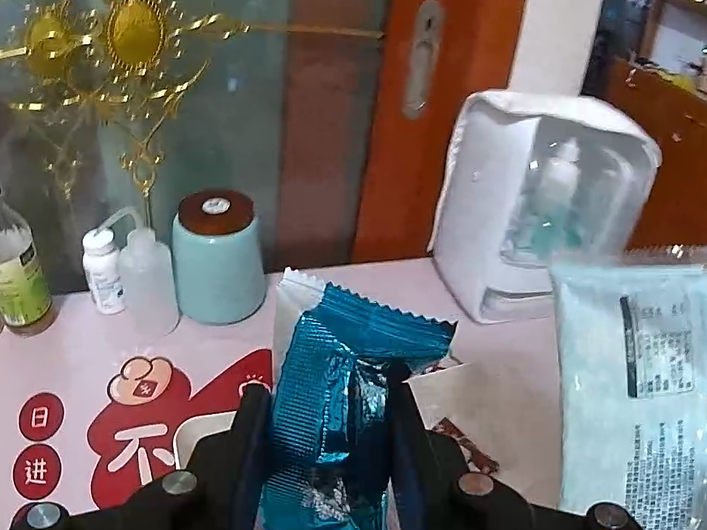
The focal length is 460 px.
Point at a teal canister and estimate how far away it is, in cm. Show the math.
Location: (221, 284)
Edges: (210, 190), (225, 324)
Size in pixels = sqrt((225 - 210)^2 + (324 - 190)^2) = 135 px
True size ≈ 15.9 cm
Distance = focal length * true size / size in pixels = 460 * 15.9 / 135 = 54.2 cm
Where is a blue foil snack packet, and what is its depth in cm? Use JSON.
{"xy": [324, 498], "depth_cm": 10.1}
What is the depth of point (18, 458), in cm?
35.9
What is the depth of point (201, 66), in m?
0.466
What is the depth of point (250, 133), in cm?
54.7
